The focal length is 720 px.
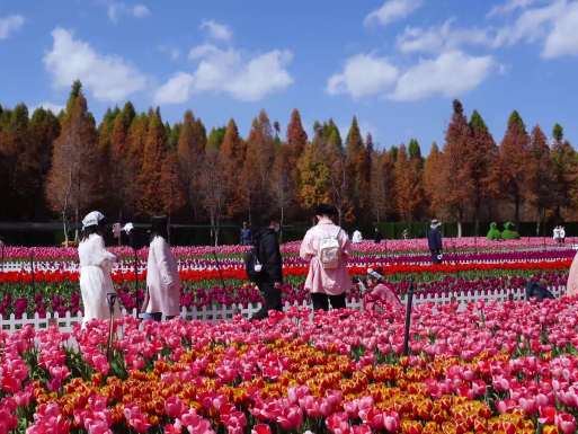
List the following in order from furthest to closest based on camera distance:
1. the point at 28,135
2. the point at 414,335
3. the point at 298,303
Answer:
1. the point at 28,135
2. the point at 298,303
3. the point at 414,335

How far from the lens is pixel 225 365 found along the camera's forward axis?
12.9 ft

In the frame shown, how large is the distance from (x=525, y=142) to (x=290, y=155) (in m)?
18.8

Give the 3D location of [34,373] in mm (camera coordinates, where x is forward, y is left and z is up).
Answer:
(4451, 1598, -983)

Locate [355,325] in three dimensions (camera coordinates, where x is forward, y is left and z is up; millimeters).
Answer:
(5539, -508, -829)

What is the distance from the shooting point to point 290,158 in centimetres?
5724

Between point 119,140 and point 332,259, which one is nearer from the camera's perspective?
point 332,259

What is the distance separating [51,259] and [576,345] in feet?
69.5

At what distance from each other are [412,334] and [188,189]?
45055 mm

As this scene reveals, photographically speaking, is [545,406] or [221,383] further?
[221,383]

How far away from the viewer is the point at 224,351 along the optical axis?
15.3ft

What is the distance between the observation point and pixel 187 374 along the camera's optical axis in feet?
12.2

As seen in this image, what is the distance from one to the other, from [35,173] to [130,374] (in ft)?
149

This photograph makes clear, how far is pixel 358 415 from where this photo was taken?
9.68ft

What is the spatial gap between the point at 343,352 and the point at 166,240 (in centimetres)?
396

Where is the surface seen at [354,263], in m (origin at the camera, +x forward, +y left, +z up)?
(21.78, -1.96, -1.39)

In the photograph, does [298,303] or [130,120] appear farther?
[130,120]

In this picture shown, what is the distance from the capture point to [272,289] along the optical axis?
959cm

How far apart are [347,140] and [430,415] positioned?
211ft

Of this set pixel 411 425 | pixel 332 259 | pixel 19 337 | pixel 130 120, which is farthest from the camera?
pixel 130 120

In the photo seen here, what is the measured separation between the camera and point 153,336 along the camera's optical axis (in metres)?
5.09

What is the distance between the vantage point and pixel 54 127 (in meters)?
50.0

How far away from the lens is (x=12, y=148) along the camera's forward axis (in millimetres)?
45588
